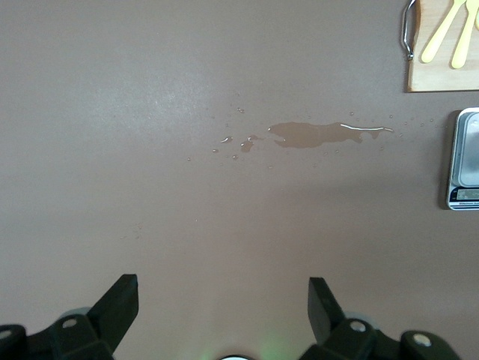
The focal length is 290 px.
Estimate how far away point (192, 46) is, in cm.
55.4
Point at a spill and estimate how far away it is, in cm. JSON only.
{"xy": [300, 135], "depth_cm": 58.6}
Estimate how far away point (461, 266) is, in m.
0.639
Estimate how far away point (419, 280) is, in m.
0.649
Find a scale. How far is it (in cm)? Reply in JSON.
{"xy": [462, 191], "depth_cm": 57.7}
